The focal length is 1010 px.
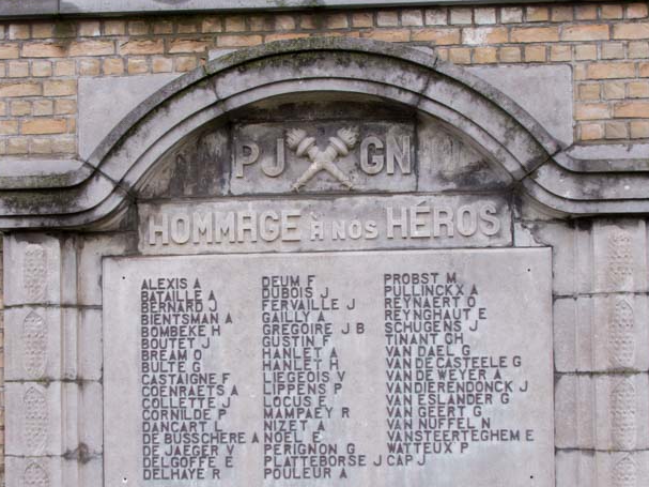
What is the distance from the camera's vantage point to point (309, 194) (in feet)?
15.8

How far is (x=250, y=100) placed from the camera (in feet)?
15.4

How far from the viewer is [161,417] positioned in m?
4.73

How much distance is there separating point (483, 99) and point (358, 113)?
1.97 ft

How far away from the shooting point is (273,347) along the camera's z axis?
475 centimetres

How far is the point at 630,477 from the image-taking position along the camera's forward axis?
14.9 ft

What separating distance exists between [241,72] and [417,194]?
3.30 feet

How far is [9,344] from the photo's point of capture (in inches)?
184

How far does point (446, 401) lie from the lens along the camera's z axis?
4.71 metres

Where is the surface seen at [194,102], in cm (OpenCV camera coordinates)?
(-61, -65, 468)

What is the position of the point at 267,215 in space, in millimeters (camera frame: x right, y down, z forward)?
(-271, -132, 4809)

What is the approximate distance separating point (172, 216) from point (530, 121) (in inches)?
67.9

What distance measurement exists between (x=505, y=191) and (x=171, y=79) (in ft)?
5.46

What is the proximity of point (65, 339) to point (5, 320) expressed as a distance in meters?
0.29

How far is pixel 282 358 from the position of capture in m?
4.74

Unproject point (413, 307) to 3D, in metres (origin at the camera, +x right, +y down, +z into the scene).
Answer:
(0.42, 0.30, 4.75)

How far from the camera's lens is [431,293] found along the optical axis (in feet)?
15.6

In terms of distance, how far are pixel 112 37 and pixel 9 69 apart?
525mm
